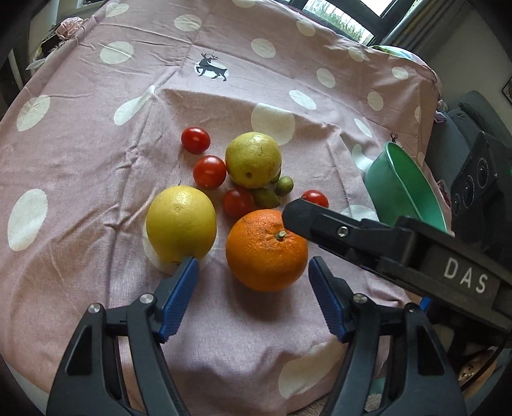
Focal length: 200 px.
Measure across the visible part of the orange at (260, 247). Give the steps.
Real span: about 5.9 cm
Edges: (237, 222), (292, 282)
Span in the image = sqrt((292 - 237)^2 + (282 - 222)^2) = 81 px
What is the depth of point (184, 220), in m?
0.113
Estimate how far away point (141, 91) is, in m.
0.213
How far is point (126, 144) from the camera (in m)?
0.139
